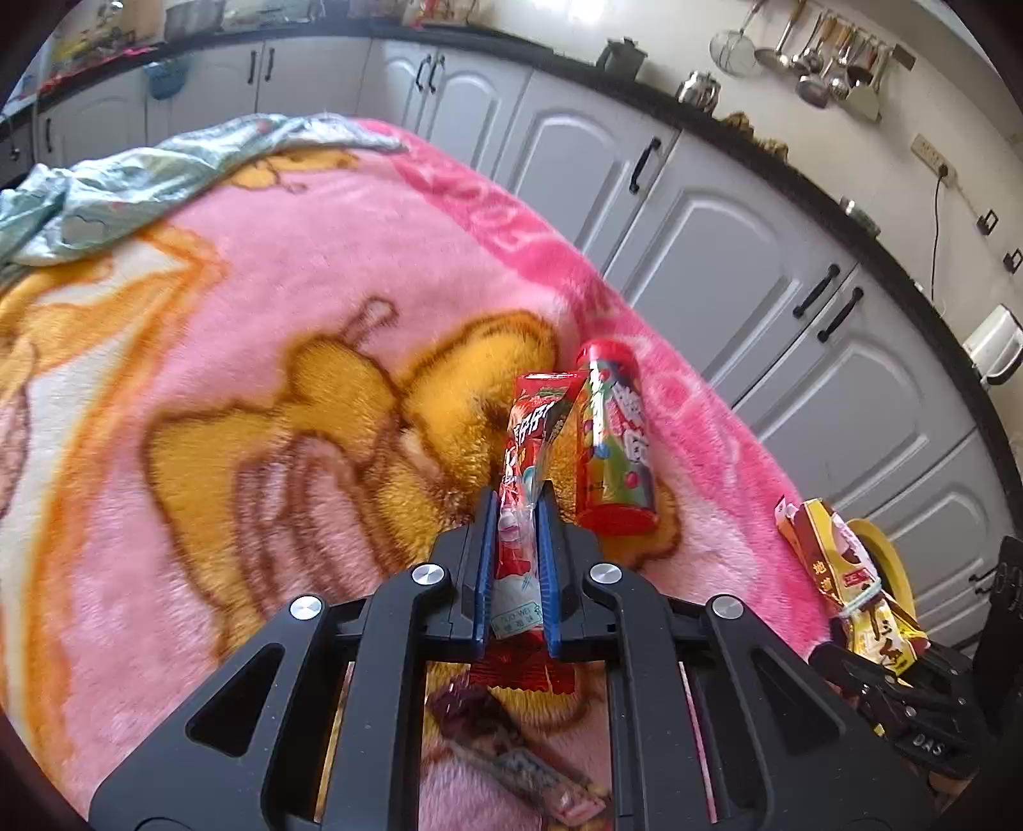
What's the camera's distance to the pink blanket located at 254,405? 5.3 inches
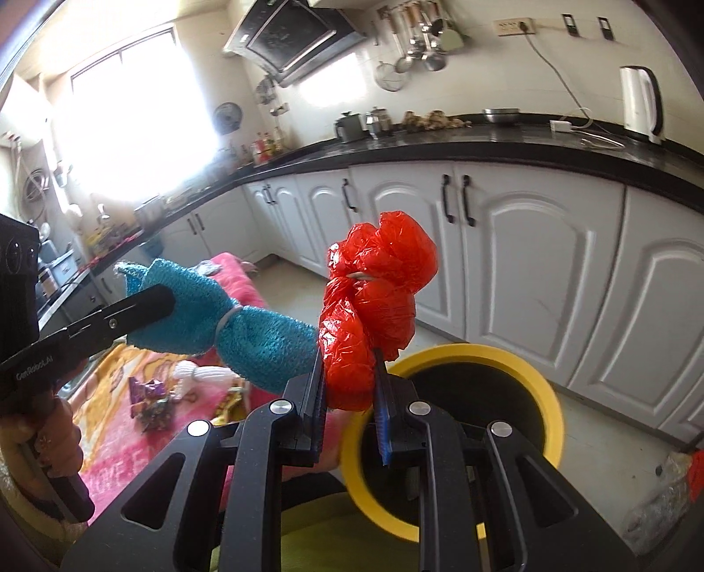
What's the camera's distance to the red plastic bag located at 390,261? 5.3 inches
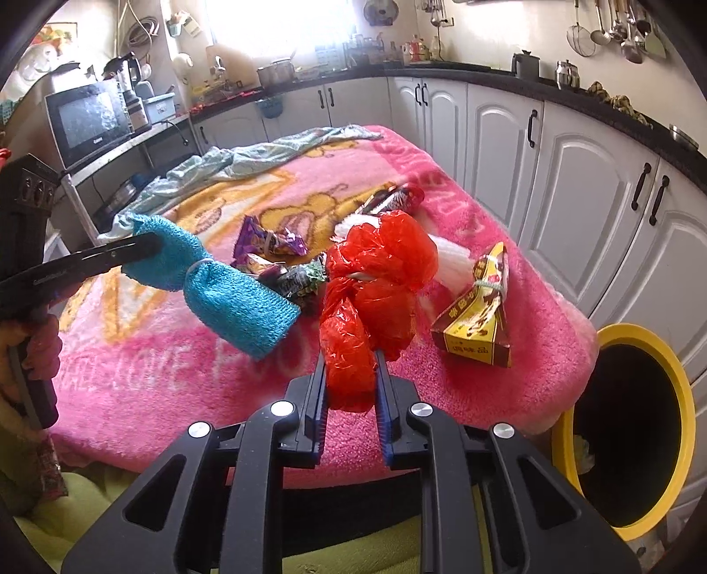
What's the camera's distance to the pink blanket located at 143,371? 8.2 inches
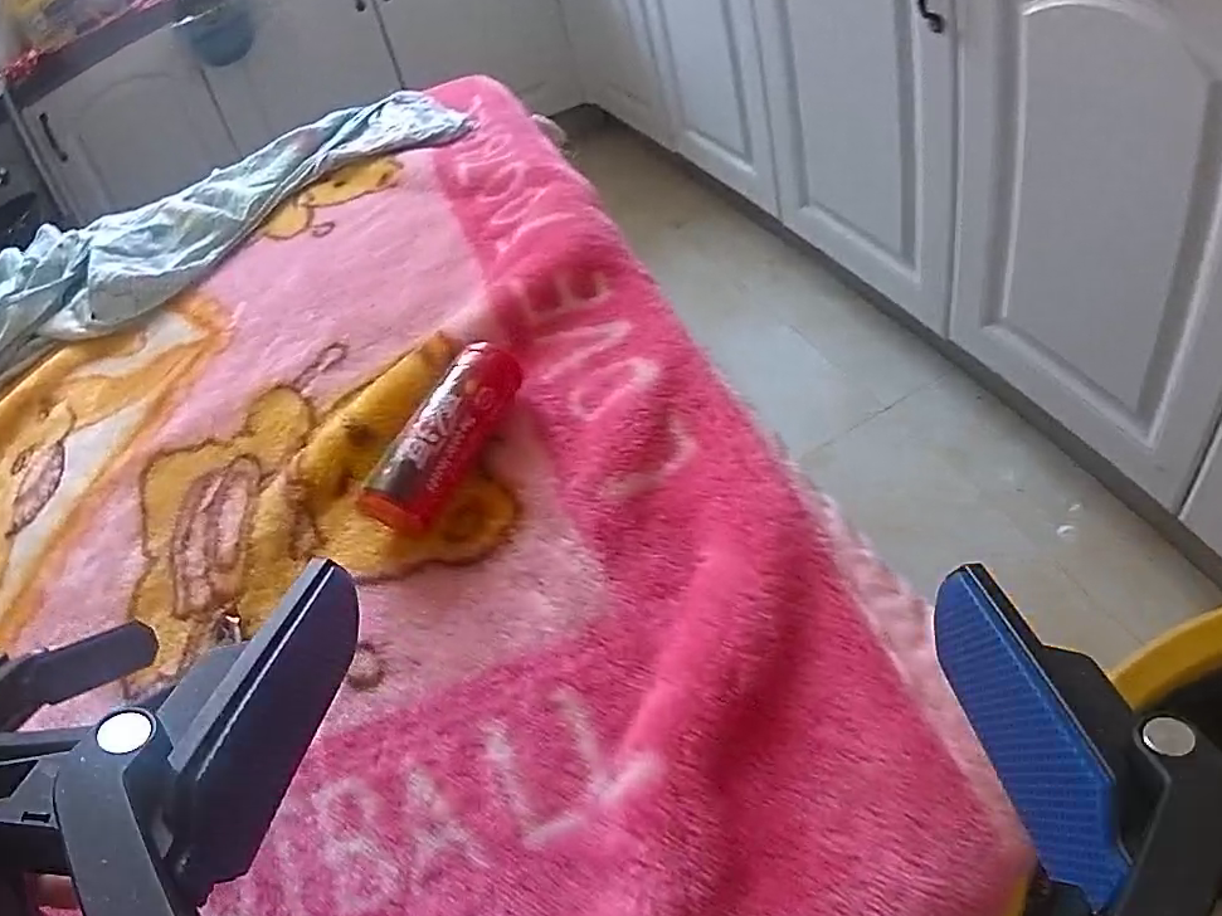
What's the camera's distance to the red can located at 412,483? 11.6 inches
